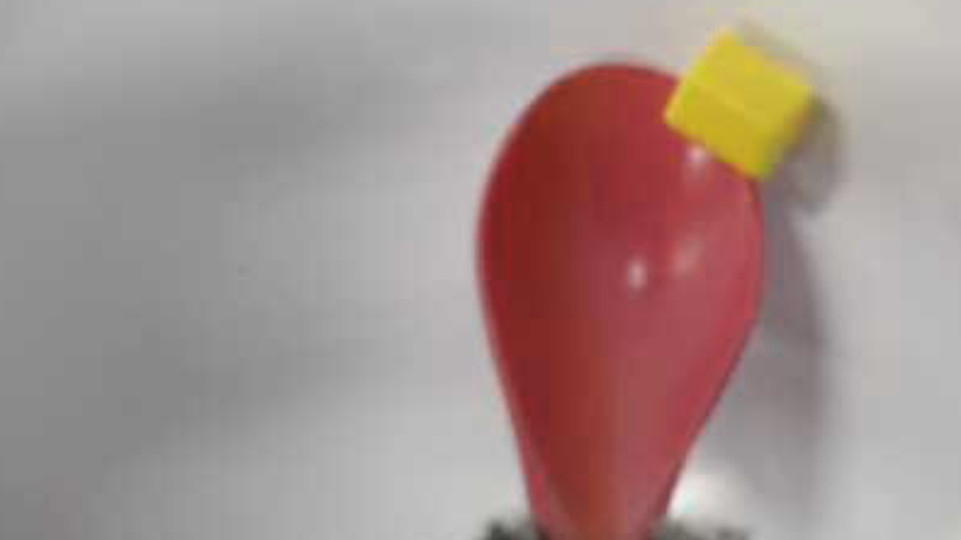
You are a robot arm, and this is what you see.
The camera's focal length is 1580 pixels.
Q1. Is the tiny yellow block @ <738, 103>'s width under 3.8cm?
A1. Yep

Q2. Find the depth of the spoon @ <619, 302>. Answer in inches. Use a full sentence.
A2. Relative to the camera, the spoon @ <619, 302> sits at a depth of 7.3in.

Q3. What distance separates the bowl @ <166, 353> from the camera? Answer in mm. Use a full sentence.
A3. Relative to the camera, the bowl @ <166, 353> sits at a depth of 219mm.

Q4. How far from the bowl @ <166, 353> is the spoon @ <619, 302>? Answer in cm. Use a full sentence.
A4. In the real scene, the spoon @ <619, 302> and the bowl @ <166, 353> are separated by 7.1cm, point to point.

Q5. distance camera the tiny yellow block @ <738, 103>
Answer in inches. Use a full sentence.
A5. Looking through the camera, the tiny yellow block @ <738, 103> is about 7.7in away.

